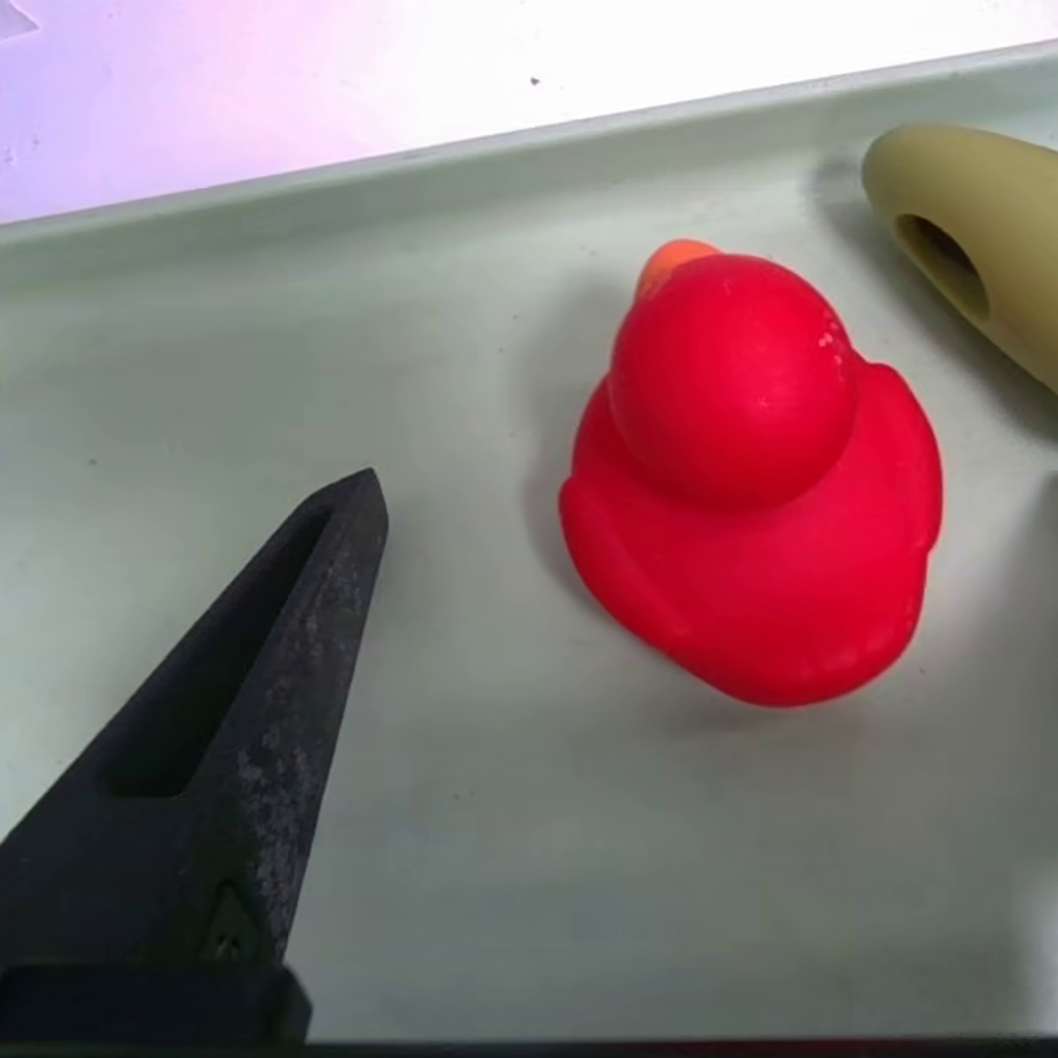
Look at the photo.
Q1. Exceeds 6cm in width: the red knob-shaped toy at (754, 482)? Yes or no?
A1. No.

Q2. From this vantage point, how far off is the red knob-shaped toy at (754, 482), in centimeters?
A2. 9.9

